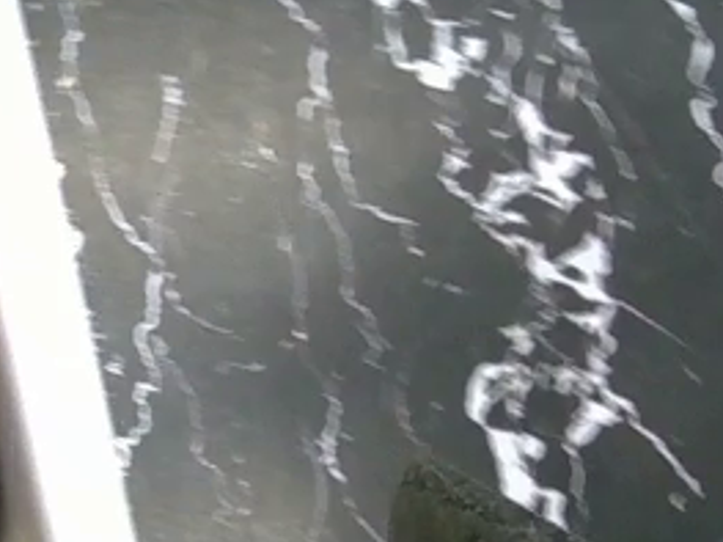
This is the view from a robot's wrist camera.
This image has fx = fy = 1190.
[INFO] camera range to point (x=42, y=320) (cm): 21.6
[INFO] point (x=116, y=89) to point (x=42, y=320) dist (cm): 16.5
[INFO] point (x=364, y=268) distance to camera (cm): 39.7
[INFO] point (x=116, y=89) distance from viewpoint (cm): 36.7
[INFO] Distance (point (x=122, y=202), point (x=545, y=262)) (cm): 14.4
